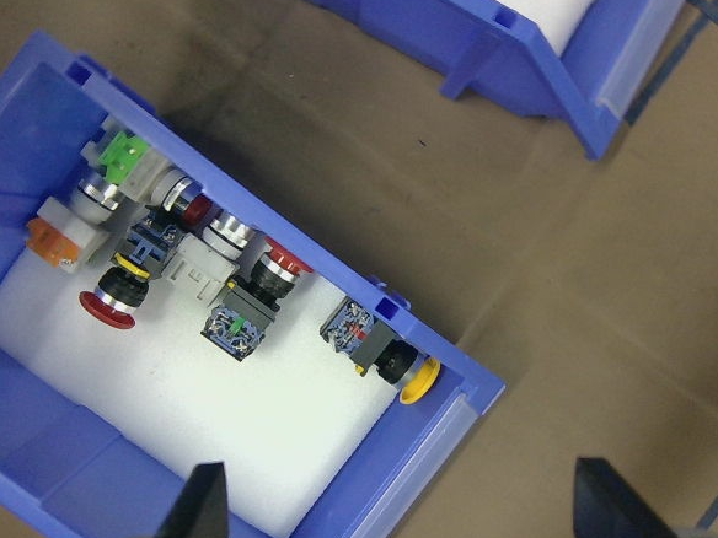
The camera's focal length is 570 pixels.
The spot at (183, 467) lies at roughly 405 millimeters from the camera.
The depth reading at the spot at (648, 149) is 421 millimeters.
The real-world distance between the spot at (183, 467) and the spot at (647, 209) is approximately 388 millimeters.
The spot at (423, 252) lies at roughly 420 millimeters from the camera.
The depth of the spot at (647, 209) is 424 millimeters.
